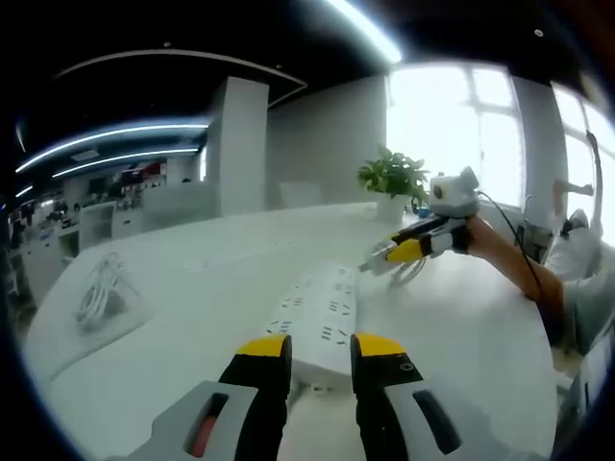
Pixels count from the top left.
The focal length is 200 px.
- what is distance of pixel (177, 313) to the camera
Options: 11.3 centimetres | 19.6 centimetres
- 19.6 centimetres
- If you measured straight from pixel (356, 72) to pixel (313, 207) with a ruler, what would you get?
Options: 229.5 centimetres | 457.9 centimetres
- 229.5 centimetres
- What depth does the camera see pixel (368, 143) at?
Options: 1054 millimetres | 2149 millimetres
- 2149 millimetres
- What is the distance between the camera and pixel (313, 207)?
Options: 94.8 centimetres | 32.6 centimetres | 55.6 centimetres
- 94.8 centimetres
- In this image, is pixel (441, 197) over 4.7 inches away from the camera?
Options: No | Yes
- Yes
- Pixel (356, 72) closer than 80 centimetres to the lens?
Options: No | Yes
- No
